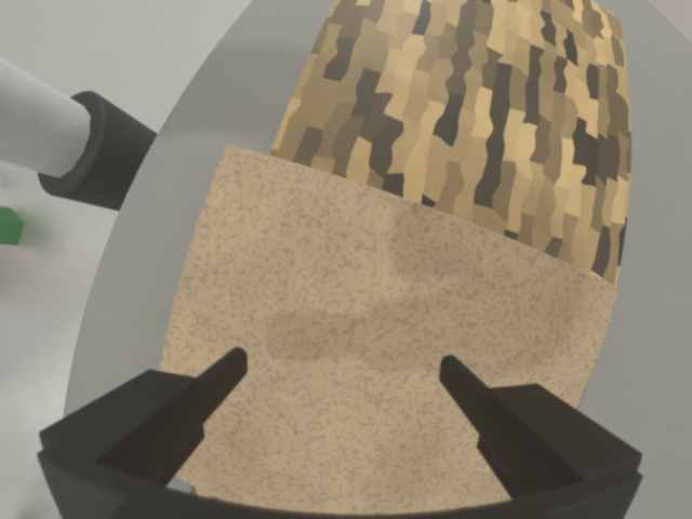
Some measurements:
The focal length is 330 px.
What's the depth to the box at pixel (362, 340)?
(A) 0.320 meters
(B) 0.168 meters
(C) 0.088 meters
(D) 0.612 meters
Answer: B
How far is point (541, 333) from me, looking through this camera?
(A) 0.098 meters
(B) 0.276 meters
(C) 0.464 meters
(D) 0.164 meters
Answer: D
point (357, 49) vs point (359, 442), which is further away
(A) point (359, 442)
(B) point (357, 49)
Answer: B
